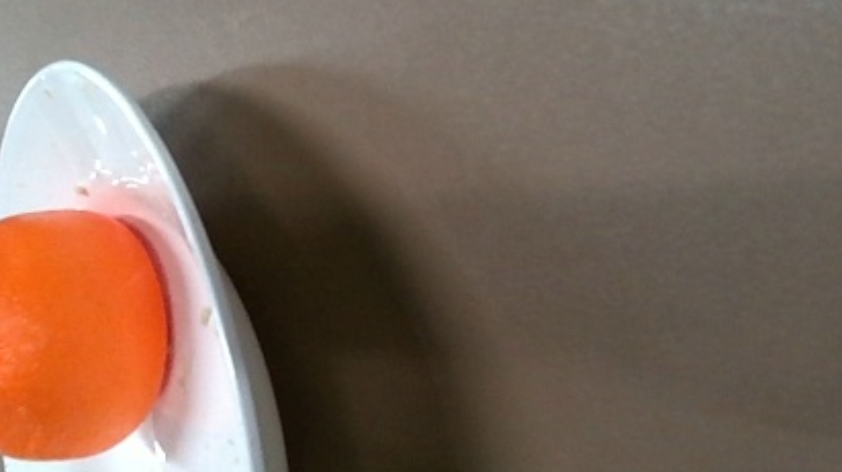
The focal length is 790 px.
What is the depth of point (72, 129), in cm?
21.8
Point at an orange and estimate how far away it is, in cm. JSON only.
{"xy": [58, 334], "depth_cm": 20.5}
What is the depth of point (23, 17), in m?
0.296
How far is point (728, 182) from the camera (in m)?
0.107
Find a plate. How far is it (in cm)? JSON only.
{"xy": [86, 119], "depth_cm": 21.1}
